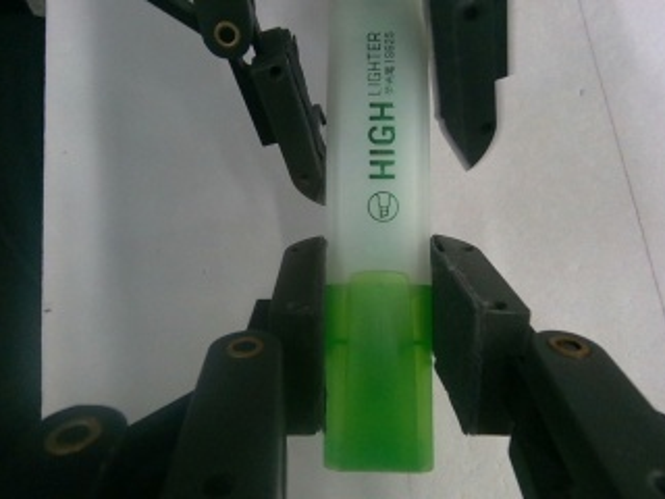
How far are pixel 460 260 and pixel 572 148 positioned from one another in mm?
104

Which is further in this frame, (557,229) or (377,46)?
(557,229)

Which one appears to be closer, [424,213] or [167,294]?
[424,213]

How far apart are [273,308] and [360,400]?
0.90 inches

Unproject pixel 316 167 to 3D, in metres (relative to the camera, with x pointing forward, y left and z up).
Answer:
(0.108, 0.004, 0.020)

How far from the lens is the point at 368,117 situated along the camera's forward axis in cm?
8.8

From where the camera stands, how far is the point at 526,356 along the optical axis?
6.8cm

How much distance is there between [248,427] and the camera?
52mm

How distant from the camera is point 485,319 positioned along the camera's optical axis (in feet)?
0.223

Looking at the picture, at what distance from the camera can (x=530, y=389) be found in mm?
64

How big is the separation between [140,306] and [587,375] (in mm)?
128

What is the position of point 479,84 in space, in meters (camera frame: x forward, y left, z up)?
(0.097, -0.032, 0.036)

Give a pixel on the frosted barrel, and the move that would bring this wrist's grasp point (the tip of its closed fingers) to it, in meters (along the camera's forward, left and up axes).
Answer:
[381, 156], offset (-0.026, 0.001, 0.024)

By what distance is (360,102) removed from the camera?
0.089 meters

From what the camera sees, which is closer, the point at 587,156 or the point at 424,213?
the point at 424,213

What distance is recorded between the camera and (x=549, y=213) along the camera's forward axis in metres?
0.154

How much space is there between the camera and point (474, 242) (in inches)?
5.95

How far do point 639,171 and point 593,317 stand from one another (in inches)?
2.20
